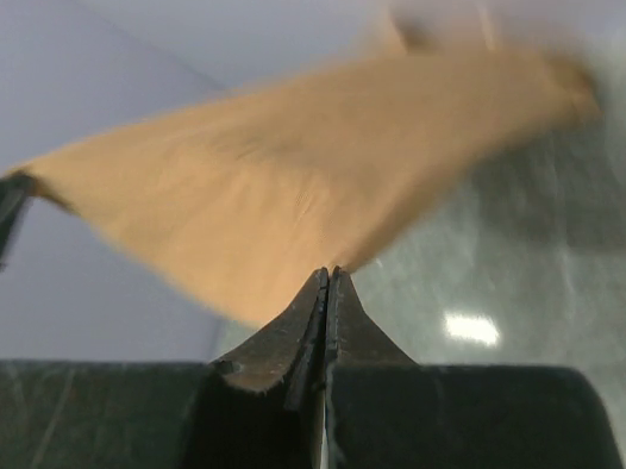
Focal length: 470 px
Check which of the surface at (137, 27) and the surface at (314, 338) is farther from the camera. -> surface at (137, 27)
i need the depth for the surface at (13, 261)
[millimeters] Digits only. -> 715
does the surface at (2, 375) sit further than 80 millimeters away from the lens
Write 1 for yes and 0 for no. -> 0
Depth-wise, the surface at (625, 306) or the surface at (250, 357): which comes first? -> surface at (250, 357)
depth of the surface at (494, 310)
[millimeters] Digits only. -> 507
If I drew a straight line from the surface at (314, 338) to the surface at (2, 375), how long would it be, in millimeters? Digits only. -> 63
